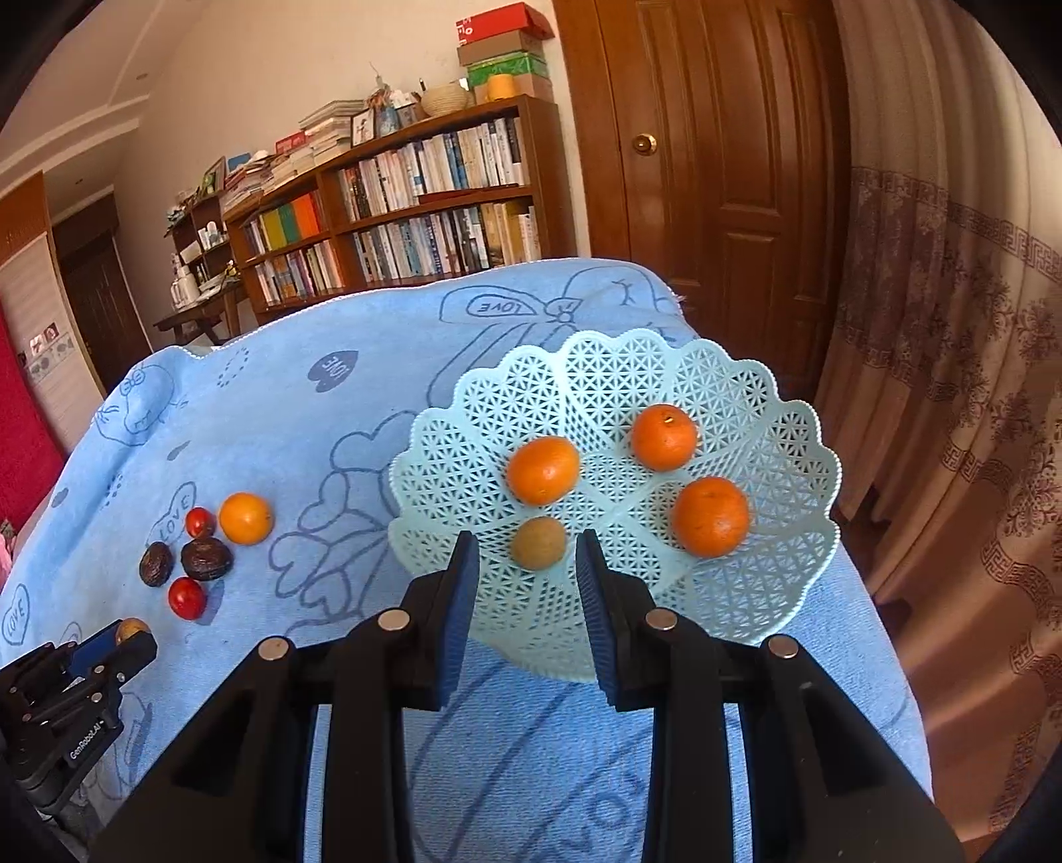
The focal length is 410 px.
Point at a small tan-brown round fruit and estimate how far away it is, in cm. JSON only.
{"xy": [537, 542], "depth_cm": 18.7}
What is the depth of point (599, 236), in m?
1.175
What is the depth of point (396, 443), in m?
0.285
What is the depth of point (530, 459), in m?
0.214
